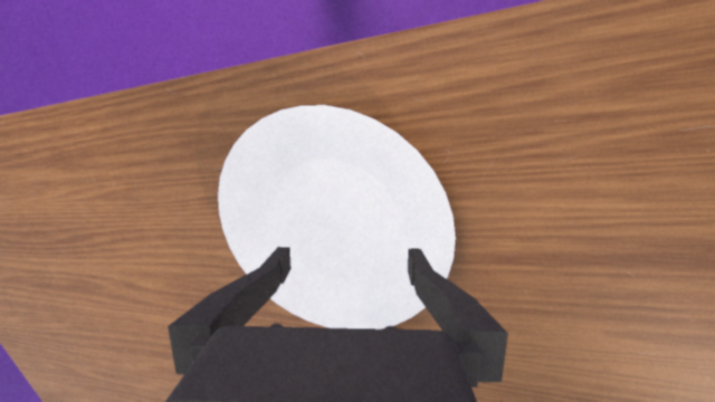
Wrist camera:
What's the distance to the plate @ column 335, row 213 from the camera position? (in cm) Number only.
28.1
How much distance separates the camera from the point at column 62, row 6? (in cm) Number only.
104.4
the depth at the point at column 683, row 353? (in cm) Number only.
24.5
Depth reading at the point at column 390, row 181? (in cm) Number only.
25.1
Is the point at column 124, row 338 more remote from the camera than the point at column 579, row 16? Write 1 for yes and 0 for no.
1
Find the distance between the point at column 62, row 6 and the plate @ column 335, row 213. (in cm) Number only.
137.6
